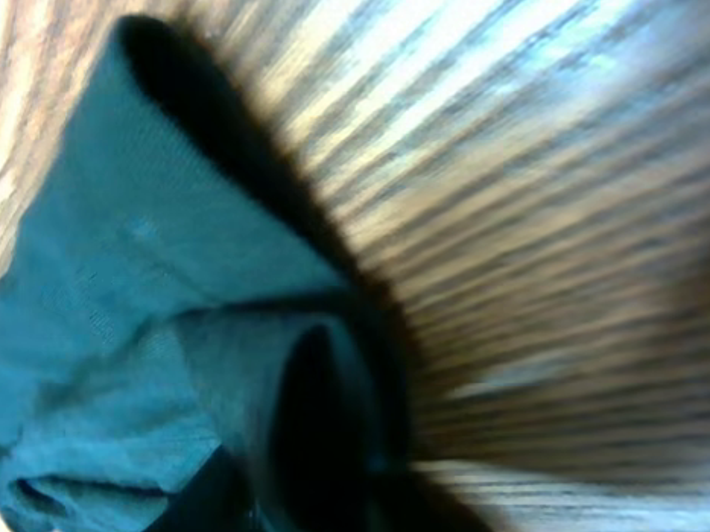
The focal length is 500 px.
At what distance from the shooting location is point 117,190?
0.245ft

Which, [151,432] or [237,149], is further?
[151,432]

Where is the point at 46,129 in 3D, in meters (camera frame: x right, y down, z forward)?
(-0.060, -0.027, 0.090)

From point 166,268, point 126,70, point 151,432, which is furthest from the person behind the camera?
point 151,432

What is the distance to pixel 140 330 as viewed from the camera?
0.10 metres

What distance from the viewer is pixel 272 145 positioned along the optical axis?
0.07m

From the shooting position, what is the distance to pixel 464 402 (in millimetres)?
77

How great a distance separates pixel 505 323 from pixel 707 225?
0.079ft

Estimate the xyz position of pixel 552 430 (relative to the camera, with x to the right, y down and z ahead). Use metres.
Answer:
(0.027, 0.023, 0.072)

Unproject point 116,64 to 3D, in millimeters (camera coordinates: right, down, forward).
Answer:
(-31, -26, 61)

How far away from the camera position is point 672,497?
0.07m

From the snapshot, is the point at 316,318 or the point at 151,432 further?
the point at 151,432

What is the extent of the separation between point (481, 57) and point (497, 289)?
1.09 inches

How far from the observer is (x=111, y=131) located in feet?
0.22

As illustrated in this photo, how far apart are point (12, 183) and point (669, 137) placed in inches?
4.94

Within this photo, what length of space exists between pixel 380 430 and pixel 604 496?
0.03 meters

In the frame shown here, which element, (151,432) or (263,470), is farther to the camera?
(151,432)

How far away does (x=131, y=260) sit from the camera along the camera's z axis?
0.08m

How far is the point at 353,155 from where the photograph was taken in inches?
2.43

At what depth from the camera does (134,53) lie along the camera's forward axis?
0.200 feet

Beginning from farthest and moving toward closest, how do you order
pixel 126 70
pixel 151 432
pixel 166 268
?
pixel 151 432
pixel 166 268
pixel 126 70

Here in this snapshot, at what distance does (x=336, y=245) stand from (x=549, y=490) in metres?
0.05

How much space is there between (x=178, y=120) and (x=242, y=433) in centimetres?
4.5
